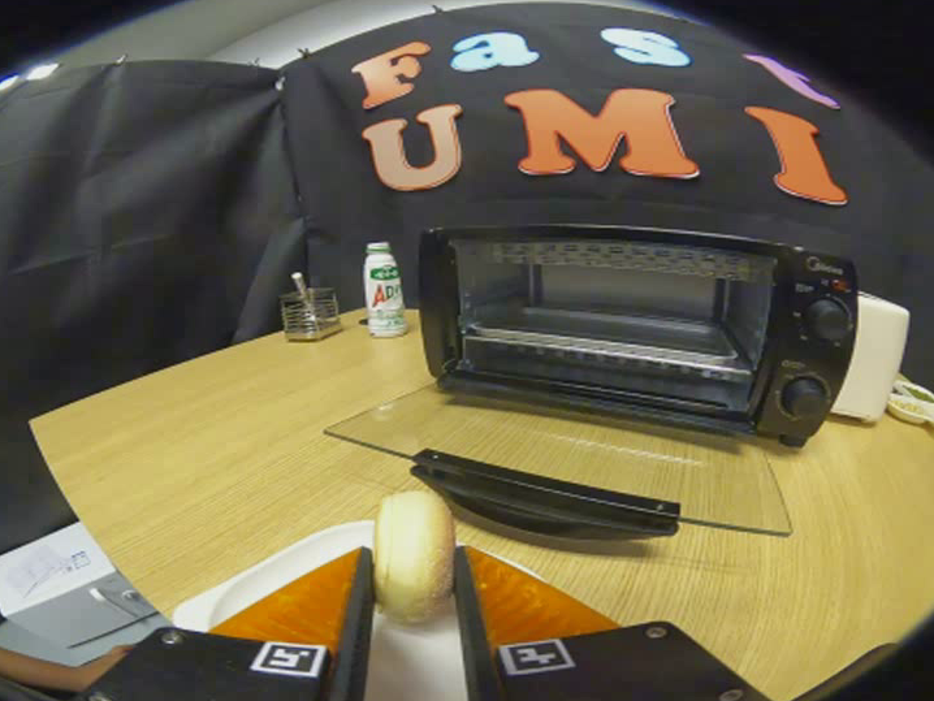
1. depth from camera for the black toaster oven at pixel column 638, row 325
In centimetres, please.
It's 39.2 centimetres away.
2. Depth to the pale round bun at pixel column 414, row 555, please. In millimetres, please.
About 129 millimetres from the camera.
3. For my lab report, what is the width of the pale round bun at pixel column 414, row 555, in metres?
The pale round bun at pixel column 414, row 555: about 0.026 metres.
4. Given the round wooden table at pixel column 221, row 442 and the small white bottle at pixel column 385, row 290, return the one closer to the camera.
I'd say the round wooden table.
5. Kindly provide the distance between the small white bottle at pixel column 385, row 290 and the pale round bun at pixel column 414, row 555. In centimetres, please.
~67.2 centimetres
